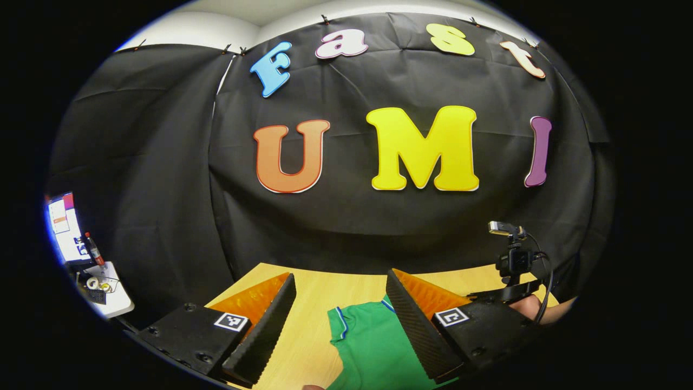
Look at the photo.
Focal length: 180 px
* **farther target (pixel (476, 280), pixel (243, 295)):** Pixel (476, 280).
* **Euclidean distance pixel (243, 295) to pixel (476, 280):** 62.9 cm.
